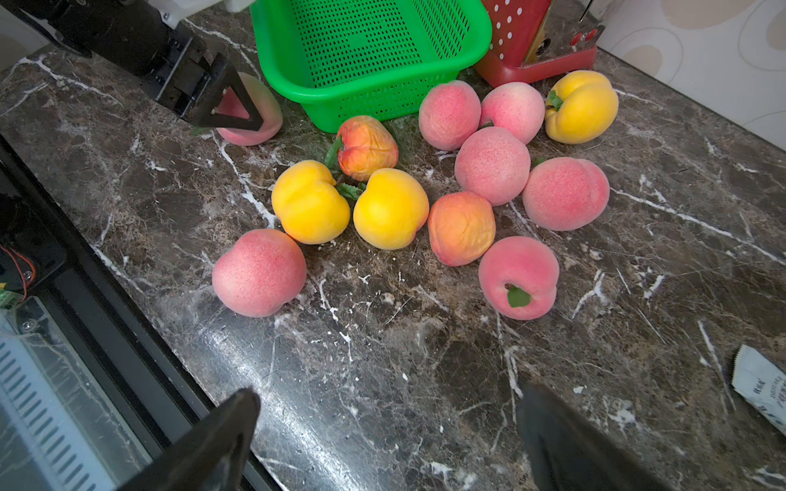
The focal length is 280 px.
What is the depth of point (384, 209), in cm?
27.2
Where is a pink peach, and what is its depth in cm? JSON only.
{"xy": [566, 191], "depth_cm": 28.3}
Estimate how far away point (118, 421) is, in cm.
26.5
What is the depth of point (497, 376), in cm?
29.0
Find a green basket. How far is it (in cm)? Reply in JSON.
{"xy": [350, 57], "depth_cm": 42.3}
